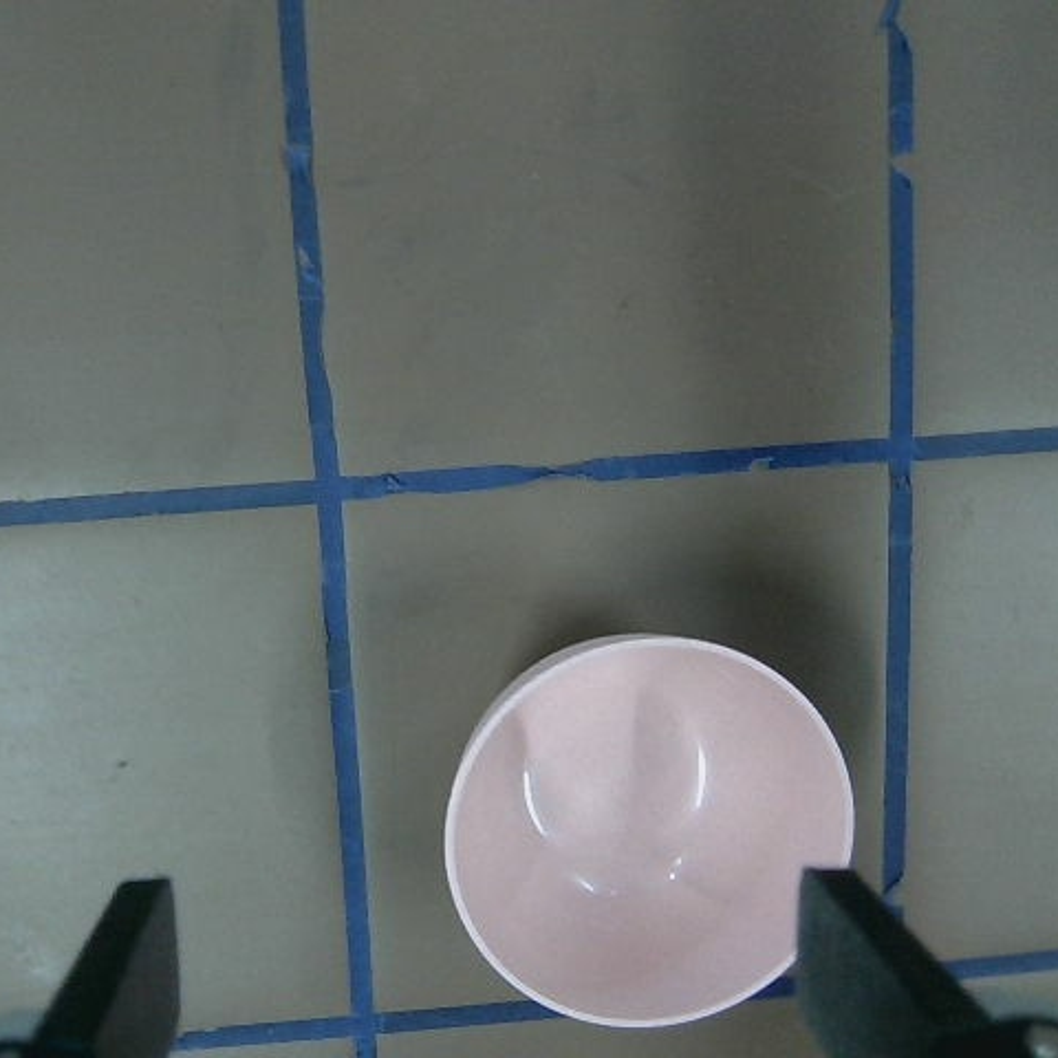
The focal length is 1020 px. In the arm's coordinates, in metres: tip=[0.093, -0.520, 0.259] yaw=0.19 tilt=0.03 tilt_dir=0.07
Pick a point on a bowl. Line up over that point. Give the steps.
Bowl: pixel (651, 787)
Where the gripper would land: (414, 609)
Error right in the image: about 0.100 m
Error up in the image: about -0.080 m
Image right, in the arm's axes = (cos(yaw), sin(yaw)) = (cos(0.19), sin(0.19)) = (0.982, 0.189)
Image up, in the arm's axes = (-sin(yaw), cos(yaw)) = (-0.189, 0.982)
Move = error right * image right + error up * image up = 0.100 * (0.982, 0.189) + (-0.080) * (-0.189, 0.982) = (0.113, -0.060) m
Goal = tip + move = (0.093, -0.520) + (0.113, -0.060) = (0.206, -0.580) m
Length of the move = sqrt(0.113^2 + (-0.060)^2) = 0.128 m
Lined up to begin with (within 0.02 m)? 0.128 >= 0.02, so no
